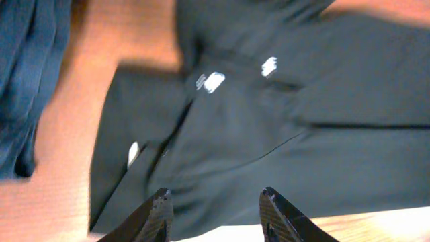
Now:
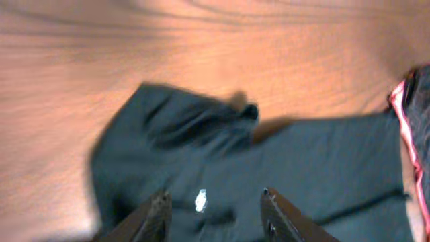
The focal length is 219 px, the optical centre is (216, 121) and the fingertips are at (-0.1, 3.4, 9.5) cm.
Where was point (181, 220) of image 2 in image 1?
[247, 74]
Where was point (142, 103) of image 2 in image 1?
out of view
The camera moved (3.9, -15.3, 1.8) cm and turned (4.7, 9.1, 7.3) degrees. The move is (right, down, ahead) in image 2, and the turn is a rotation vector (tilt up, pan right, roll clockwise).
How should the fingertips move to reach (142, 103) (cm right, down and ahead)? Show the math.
In image 1: out of view, so can't triangulate
Estimated depth ≈ 25.7 cm
Right of the camera = (x − centre x) × depth / focal length = (142 − 216) × 25.7 / 219 = -8.7 cm
Down from the camera = (y − centre y) × depth / focal length = (103 − 121) × 25.7 / 219 = -2.1 cm
Offset = (right, down, depth) − fingertips = (-8.7, -2.1, 25.7) − (-0.1, 3.4, 9.5) = (-8.6, -5.5, 16.2) cm
Between the fingers? no
